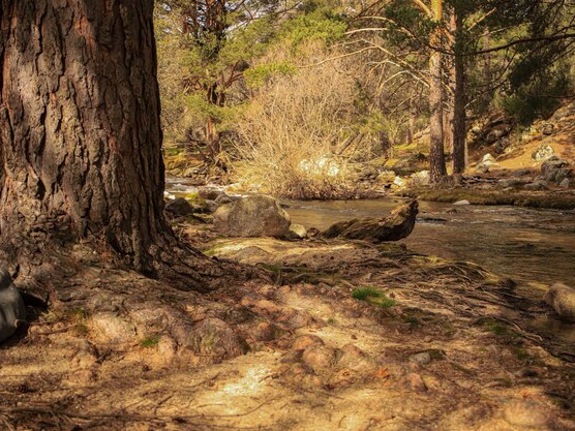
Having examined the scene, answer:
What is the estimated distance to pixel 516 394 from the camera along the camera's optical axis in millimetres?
2437

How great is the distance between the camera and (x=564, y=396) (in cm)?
242

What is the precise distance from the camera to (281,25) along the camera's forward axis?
25.9m

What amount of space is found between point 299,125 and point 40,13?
48.3ft

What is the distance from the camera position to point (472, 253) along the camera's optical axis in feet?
25.0

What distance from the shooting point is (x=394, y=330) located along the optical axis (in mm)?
3481

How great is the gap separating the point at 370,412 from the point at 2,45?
111 inches

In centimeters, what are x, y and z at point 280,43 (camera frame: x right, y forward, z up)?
(-29, 2395, 740)

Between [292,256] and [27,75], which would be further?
[292,256]

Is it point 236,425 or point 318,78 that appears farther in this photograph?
point 318,78

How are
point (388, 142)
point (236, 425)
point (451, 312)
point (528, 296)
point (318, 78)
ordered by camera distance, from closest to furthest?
point (236, 425) → point (451, 312) → point (528, 296) → point (318, 78) → point (388, 142)

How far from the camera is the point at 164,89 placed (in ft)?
91.7

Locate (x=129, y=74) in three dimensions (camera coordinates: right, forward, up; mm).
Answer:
(-950, 3366, 847)

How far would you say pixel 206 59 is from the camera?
2682 cm

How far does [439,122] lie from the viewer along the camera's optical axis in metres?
20.5

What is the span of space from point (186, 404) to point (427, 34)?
14249mm

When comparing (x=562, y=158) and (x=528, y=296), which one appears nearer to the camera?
(x=528, y=296)

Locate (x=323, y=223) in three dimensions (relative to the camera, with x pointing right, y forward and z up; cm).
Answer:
(72, 1111, -17)

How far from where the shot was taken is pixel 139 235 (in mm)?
3459

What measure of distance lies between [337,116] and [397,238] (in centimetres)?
1371

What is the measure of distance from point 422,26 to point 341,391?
1412 centimetres

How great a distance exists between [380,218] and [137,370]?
216 inches

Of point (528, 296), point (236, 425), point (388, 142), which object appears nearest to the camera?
point (236, 425)
